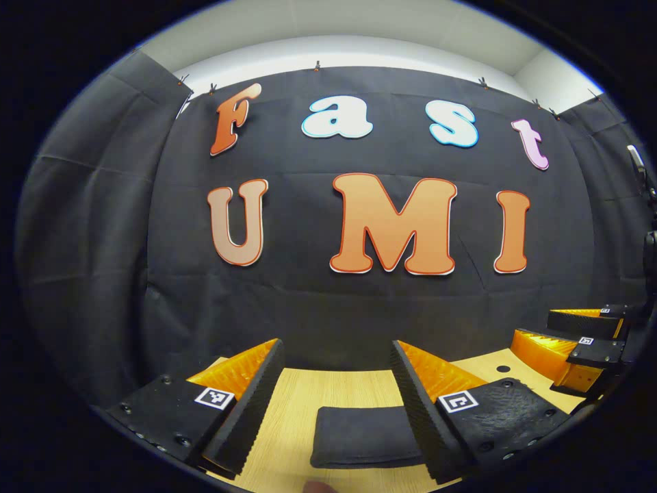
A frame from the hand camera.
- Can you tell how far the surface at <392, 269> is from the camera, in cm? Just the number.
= 58.0
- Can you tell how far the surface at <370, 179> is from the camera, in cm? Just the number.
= 59.2
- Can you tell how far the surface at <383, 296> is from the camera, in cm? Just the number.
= 58.8
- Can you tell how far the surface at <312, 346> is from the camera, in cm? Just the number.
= 59.5
